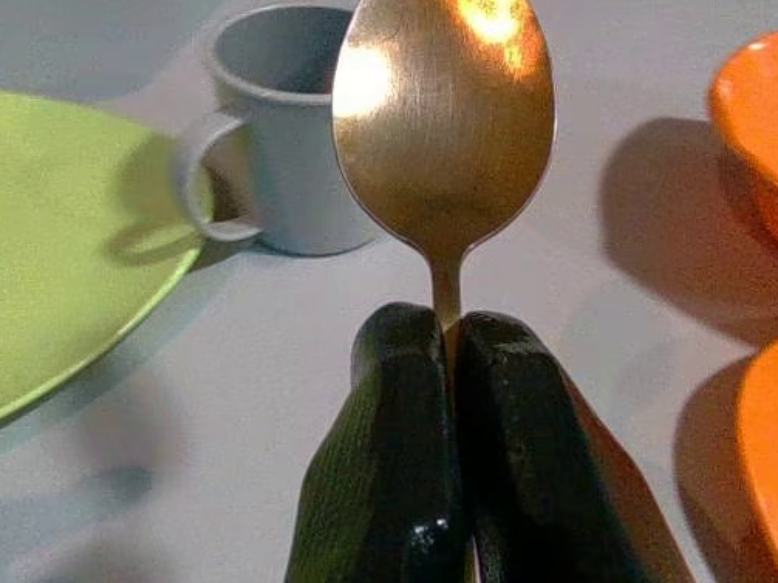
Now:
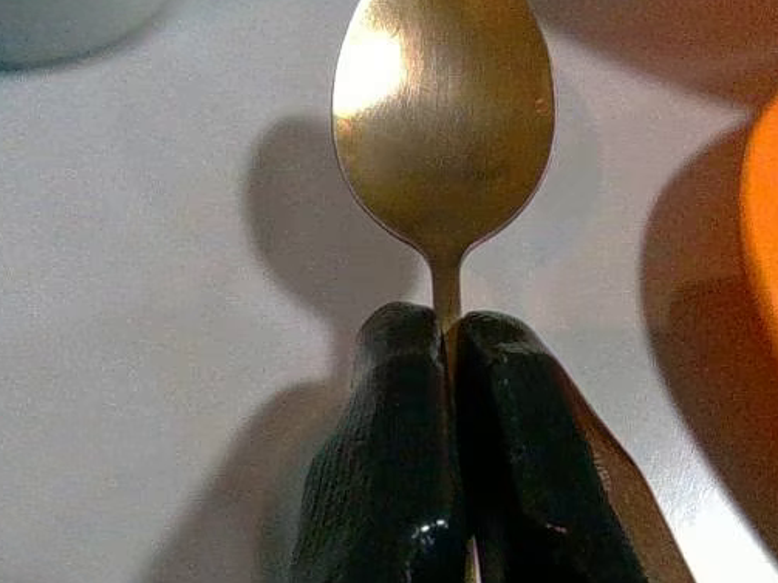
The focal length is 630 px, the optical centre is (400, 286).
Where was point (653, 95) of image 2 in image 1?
[688, 329]
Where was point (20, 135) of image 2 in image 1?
[303, 298]
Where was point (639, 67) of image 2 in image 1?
[681, 309]
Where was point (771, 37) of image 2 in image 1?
[768, 301]
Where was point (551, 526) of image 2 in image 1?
on the gripper
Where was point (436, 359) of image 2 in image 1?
on the gripper
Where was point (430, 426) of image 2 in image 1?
on the gripper
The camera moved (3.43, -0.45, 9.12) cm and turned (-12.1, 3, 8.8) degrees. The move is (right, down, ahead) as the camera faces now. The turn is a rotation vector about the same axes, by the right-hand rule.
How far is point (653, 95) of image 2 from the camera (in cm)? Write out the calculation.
Match in image 1: (688, 329)
Lens distortion: small
Without the rotation = (688, 329) rotated by (12.1, -3, -8.8) degrees = (646, 154)
Shift in y = 154 - 95 = 59 px
Pixels from centre = 154 - 286 = -132 px
Depth = (focal length * move down - pixels from centre * move ahead) / shift = (630 * (-0.45) - (-132) * 9.12) / 59 = (-283.5 - (-1203.84)) / 59 = 920.34 / 59 = 15.6 cm
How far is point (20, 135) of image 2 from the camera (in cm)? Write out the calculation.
Match in image 1: (303, 298)
Lens distortion: small
Without the rotation = (303, 298) rotated by (12.1, -3, -8.8) degrees = (260, 181)
Shift in x = 260 - 20 = 240 px
Pixels from centre = 260 - 400 = -140 px
Depth = (focal length * move right - pixels from centre * move ahead) / shift = (630 * 3.43 - (-140) * 9.12) / 240 = (2160.9 - (-1276.8)) / 240 = 3437.7 / 240 = 14.3 cm
